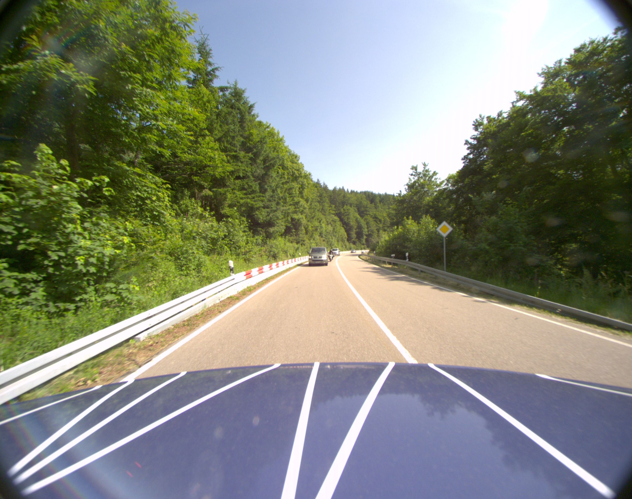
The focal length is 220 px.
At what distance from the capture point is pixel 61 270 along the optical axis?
14.1ft

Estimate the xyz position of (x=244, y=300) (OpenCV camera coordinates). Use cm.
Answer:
(-257, 168, 779)

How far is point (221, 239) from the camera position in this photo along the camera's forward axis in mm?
12759

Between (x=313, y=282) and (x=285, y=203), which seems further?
(x=285, y=203)

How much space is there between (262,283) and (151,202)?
576cm

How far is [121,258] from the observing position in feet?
17.9

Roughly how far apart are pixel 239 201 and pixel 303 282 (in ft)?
27.5

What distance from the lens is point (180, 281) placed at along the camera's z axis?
28.0 ft

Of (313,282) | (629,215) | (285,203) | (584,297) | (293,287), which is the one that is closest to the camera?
(584,297)

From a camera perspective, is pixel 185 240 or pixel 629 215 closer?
pixel 185 240

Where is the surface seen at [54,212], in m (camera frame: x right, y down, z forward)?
(-5.37, -0.80, 4.54)

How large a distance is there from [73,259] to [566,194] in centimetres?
2041

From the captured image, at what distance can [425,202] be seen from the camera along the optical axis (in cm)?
5139

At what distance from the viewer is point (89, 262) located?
4.39m

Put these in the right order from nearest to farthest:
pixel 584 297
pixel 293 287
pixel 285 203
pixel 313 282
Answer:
pixel 584 297 → pixel 293 287 → pixel 313 282 → pixel 285 203

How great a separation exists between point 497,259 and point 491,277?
868 millimetres

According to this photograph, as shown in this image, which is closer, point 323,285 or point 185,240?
point 323,285

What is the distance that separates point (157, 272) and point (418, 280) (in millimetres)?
11527

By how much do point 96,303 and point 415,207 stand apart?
62.5 metres

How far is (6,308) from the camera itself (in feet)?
12.6

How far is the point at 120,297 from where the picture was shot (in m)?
5.25

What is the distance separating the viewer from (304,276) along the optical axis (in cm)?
1427

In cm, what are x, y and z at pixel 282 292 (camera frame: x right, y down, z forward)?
(-142, 163, 898)
